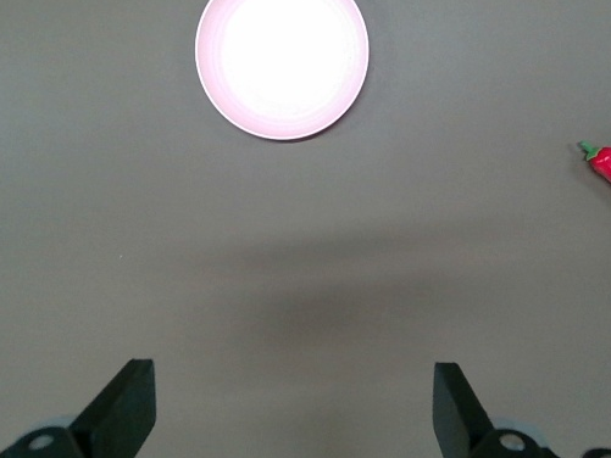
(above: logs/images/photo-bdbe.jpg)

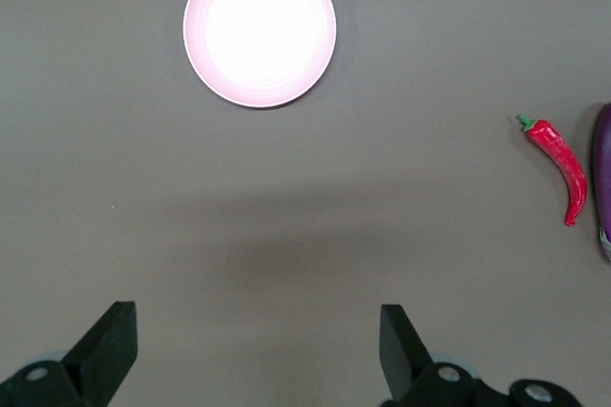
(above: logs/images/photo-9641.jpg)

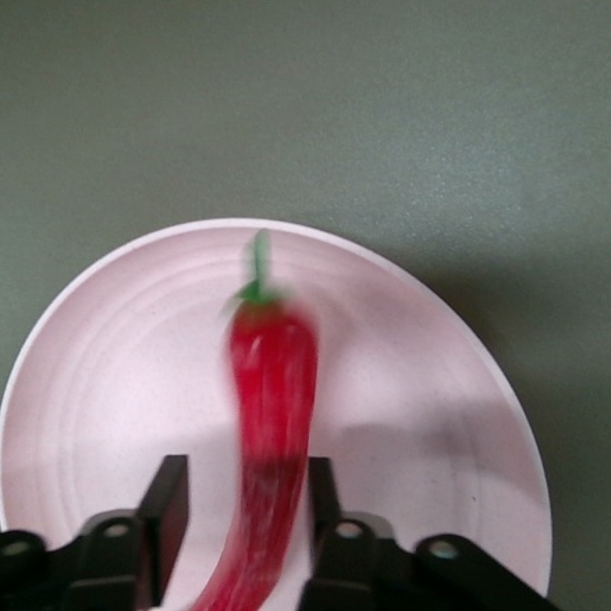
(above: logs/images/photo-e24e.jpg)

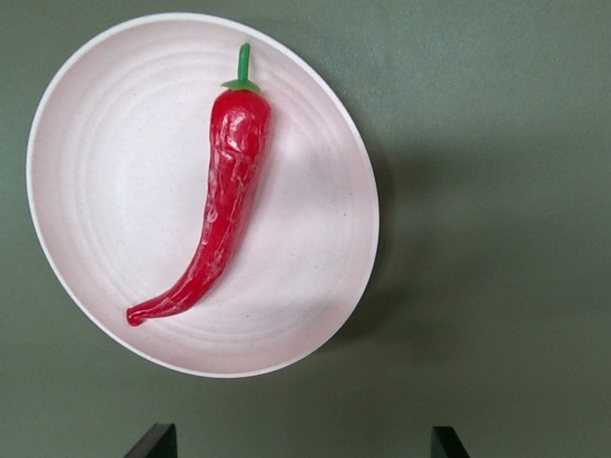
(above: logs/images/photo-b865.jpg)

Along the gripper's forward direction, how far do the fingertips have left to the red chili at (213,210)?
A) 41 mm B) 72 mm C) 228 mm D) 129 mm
B
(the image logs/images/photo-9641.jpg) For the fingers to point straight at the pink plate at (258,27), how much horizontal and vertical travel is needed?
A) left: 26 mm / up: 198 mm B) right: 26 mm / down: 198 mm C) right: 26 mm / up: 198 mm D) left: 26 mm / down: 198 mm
A
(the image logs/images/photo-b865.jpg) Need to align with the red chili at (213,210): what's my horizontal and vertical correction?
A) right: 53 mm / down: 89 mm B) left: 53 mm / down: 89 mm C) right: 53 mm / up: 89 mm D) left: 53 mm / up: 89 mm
D
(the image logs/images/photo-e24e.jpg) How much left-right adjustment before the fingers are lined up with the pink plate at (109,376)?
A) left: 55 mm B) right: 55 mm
A
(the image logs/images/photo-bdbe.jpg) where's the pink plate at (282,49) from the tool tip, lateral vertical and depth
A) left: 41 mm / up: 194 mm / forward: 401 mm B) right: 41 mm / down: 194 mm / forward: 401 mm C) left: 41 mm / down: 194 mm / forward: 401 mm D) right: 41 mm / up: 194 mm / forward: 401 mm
A
